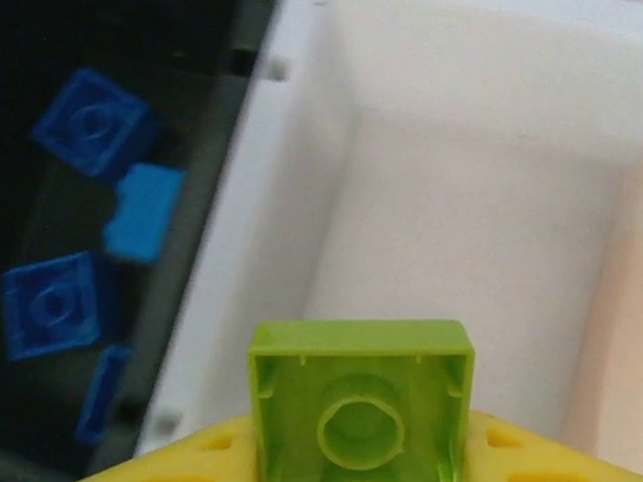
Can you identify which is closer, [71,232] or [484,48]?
[484,48]

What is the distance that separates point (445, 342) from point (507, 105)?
0.121 meters

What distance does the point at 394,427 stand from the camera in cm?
7.9

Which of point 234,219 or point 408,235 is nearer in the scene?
point 234,219

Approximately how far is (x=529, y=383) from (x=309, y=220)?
0.095 metres

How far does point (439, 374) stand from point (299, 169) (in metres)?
0.085

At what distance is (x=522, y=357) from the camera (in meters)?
0.182

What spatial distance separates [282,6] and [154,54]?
3.95 inches

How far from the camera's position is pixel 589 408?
0.163 meters

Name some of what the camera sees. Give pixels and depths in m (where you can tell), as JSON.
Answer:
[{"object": "clear-white plastic bin", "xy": [466, 188]}, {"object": "lime green plastic brick", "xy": [360, 446], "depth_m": 0.080}, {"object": "small black rectangular plastic bin", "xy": [215, 160], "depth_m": 0.132}]

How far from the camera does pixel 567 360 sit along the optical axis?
18.0 centimetres

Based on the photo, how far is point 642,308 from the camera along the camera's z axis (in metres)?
0.142

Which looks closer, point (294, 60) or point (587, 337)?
point (294, 60)

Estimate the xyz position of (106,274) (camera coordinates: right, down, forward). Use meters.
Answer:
(-0.078, 0.012, 0.199)

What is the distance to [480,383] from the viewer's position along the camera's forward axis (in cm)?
18.4

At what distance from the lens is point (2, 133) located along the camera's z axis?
0.205 metres

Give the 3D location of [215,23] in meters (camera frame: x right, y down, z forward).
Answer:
(-0.034, -0.071, 0.175)

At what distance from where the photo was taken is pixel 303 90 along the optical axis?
0.137m
